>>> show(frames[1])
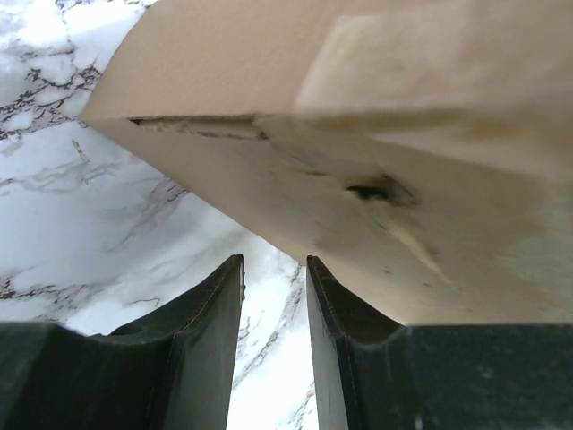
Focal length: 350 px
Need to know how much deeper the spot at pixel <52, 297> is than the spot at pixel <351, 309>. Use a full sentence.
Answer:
The depth of the spot at pixel <52, 297> minus the depth of the spot at pixel <351, 309> comes out to 0.058 m.
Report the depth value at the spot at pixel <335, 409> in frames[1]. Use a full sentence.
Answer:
From where the picture was taken, the spot at pixel <335, 409> in frames[1] is about 0.066 m away.
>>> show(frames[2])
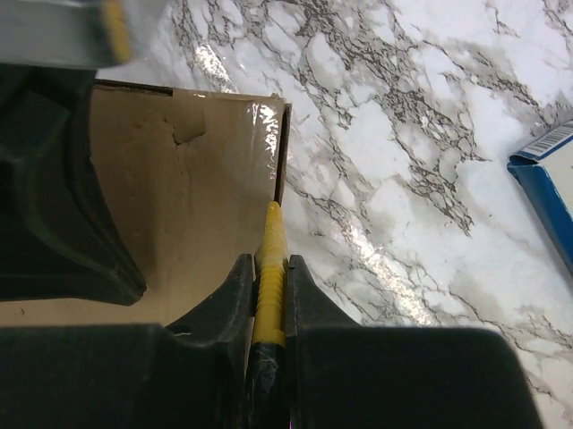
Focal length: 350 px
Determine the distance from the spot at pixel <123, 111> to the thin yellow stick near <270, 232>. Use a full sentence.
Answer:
A string stretched from the spot at pixel <123, 111> to the thin yellow stick near <270, 232> would measure 0.114 m.
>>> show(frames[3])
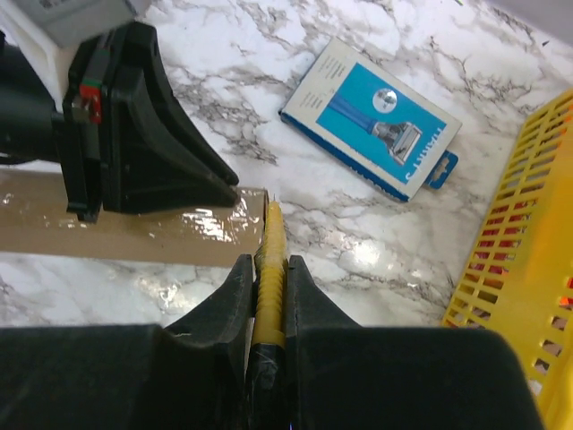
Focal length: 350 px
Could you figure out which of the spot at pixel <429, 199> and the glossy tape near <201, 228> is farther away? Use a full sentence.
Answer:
Between the spot at pixel <429, 199> and the glossy tape near <201, 228>, the more distant from the lens is the spot at pixel <429, 199>.
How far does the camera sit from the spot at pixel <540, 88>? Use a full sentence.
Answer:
Judging by eye, the spot at pixel <540, 88> is 0.460 m from the camera.
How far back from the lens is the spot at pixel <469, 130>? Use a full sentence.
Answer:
From the viewpoint of this photo, the spot at pixel <469, 130> is 0.455 m away.
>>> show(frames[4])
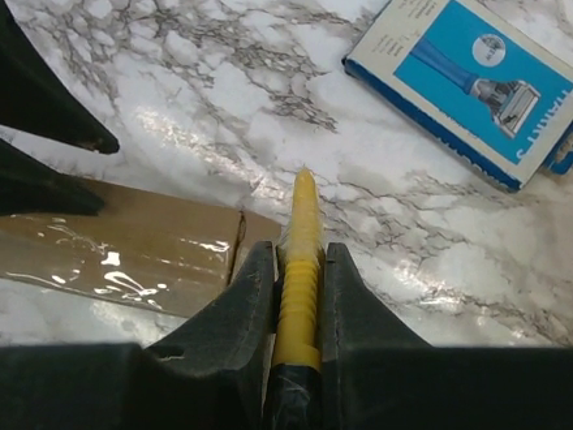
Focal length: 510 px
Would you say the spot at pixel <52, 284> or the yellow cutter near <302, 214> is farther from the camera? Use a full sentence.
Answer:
Ranking the spot at pixel <52, 284> and the yellow cutter near <302, 214> by depth, the farther comes out as the spot at pixel <52, 284>.
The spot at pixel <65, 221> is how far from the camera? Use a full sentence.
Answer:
The estimated depth of the spot at pixel <65, 221> from the camera is 0.271 m.
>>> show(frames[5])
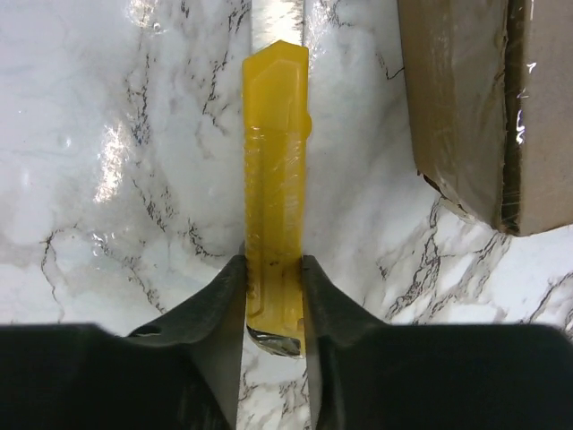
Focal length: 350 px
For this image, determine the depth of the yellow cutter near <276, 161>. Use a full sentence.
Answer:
The yellow cutter near <276, 161> appears at a camera distance of 0.126 m.
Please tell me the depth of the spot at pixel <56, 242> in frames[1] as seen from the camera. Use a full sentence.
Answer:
The estimated depth of the spot at pixel <56, 242> in frames[1] from the camera is 0.143 m.
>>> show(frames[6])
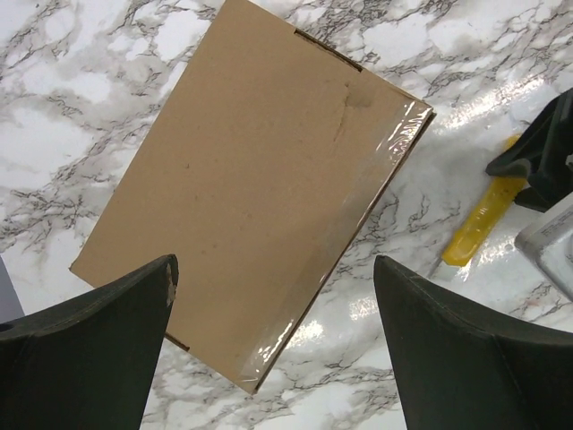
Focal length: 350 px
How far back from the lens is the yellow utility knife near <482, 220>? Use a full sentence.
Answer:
The distance from the camera to the yellow utility knife near <482, 220> is 0.306 m.
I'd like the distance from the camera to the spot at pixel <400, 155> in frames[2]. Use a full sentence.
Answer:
The range from the camera to the spot at pixel <400, 155> in frames[2] is 0.258 m.
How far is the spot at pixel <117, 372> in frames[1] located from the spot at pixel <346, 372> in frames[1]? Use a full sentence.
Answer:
The actual distance between the spot at pixel <117, 372> in frames[1] and the spot at pixel <346, 372> in frames[1] is close to 0.032 m.
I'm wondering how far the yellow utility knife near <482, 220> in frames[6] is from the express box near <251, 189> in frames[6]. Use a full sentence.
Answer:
The express box near <251, 189> in frames[6] and the yellow utility knife near <482, 220> in frames[6] sit about 0.204 m from each other.
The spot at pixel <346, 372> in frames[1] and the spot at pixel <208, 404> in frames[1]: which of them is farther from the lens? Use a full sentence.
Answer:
Of the spot at pixel <346, 372> in frames[1] and the spot at pixel <208, 404> in frames[1], the one with the larger depth is the spot at pixel <208, 404> in frames[1].
